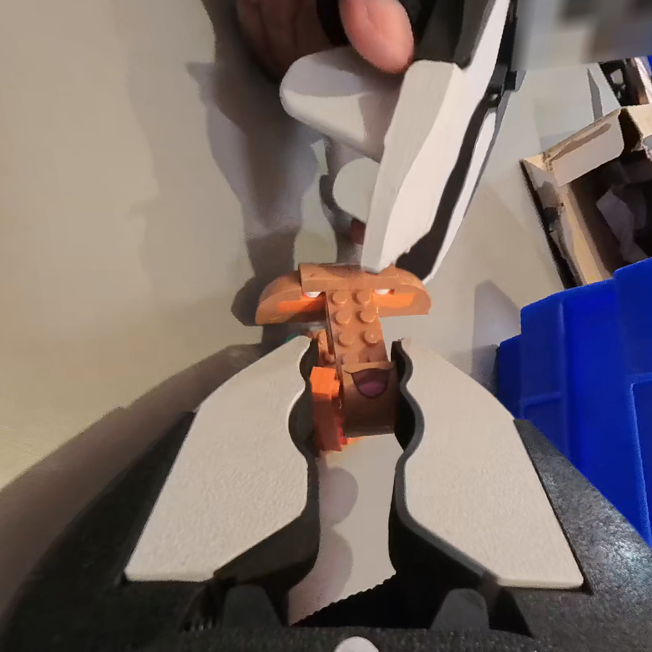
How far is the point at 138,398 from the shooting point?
0.427 feet

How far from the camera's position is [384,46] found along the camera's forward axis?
4.86 inches

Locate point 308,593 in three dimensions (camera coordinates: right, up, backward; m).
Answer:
(-0.006, -0.096, -0.141)

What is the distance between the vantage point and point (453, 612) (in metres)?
0.05

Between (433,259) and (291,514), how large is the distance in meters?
0.12

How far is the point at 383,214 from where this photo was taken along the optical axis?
0.12 meters

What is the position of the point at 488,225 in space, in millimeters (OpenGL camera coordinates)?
(123, 72, -316)

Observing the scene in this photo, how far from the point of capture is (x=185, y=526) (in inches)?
2.68

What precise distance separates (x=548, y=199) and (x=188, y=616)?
16.45 inches

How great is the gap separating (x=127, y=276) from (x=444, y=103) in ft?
0.35

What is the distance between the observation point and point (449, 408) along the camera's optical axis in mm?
94

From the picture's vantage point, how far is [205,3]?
0.20 meters

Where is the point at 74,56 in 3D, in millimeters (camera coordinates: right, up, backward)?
(-80, 85, -154)

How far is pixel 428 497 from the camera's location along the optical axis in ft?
0.23

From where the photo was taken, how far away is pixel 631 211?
514 millimetres
